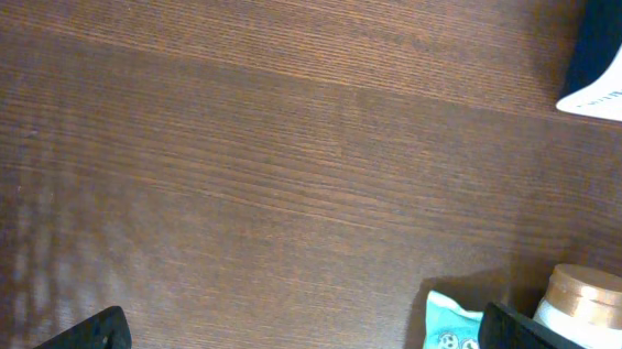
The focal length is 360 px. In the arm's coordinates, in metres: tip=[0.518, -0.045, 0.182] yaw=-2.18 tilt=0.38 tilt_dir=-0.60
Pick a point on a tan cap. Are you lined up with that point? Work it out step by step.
Tan cap: pixel (596, 296)
Spot straight below the gripper: (306, 221)
Error right in the image ≈ 0.195 m
Error up in the image ≈ -0.041 m
Image right, in the arm's axes = (cos(yaw), sin(yaw)) = (cos(-2.18), sin(-2.18)) = (-0.572, -0.820)
Image up, in the arm's axes = (-sin(yaw), cos(yaw)) = (0.820, -0.572)
Move = error right · image right + error up · image up = 0.195 · (-0.572, -0.820) + (-0.041) · (0.820, -0.572) = (-0.145, -0.136) m
Goal = tip + move = (0.518, -0.045) + (-0.145, -0.136) = (0.373, -0.181) m
Length of the move = √((-0.145)² + (-0.136)²) = 0.199 m
Lined up (within 0.02 m)? 0.199 ≥ 0.02, so no
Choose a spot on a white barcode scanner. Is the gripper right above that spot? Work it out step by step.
White barcode scanner: pixel (610, 89)
Spot straight below the gripper: (306, 221)
Error right in the image ≈ 0.191 m
Error up in the image ≈ 0.094 m
Image right, in the arm's axes = (cos(yaw), sin(yaw)) = (cos(-2.18), sin(-2.18)) = (-0.572, -0.820)
Image up, in the arm's axes = (-sin(yaw), cos(yaw)) = (0.820, -0.572)
Move = error right · image right + error up · image up = 0.191 · (-0.572, -0.820) + 0.094 · (0.820, -0.572) = (-0.032, -0.210) m
Goal = tip + move = (0.518, -0.045) + (-0.032, -0.210) = (0.486, -0.255) m
Length of the move = √((-0.032)² + (-0.210)²) = 0.212 m
Lined up (within 0.02 m)? 0.212 ≥ 0.02, so no
